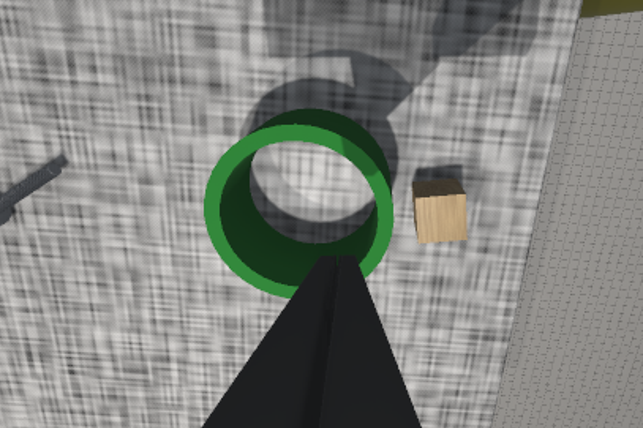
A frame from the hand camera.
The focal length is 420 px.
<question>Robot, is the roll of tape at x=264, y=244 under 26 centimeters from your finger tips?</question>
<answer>yes</answer>
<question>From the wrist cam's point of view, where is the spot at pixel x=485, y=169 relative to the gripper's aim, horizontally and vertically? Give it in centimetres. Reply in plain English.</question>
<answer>The move is 8.0 centimeters to the right and 0.7 centimeters up.</answer>
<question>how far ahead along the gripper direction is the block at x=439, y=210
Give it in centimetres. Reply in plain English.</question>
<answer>Estimated 8.1 centimeters.</answer>
